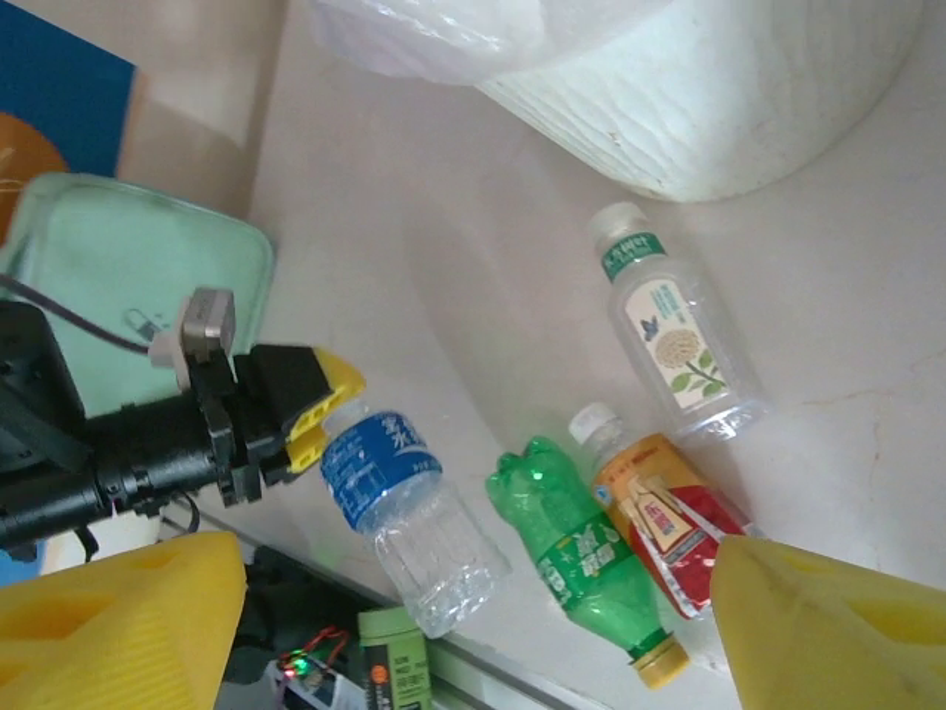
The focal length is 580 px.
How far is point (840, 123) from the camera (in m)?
0.322
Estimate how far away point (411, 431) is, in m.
0.349
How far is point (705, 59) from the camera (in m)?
0.229
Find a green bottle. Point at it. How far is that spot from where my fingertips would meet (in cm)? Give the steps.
Where the fingertips would meet: at (478, 563), depth ≈ 9.4 cm
Green bottle: at (599, 583), depth ≈ 34.2 cm
Ahead = object depth - fingertip depth = 34.2 - 9.4 = 24.8 cm
Right of the fingertips ≈ 7.5 cm
Down from the fingertips ≈ 10.1 cm
Straight-line distance = sqrt(ahead^2 + right^2 + down^2) = sqrt(24.8^2 + 7.5^2 + 10.1^2) = 27.8 cm
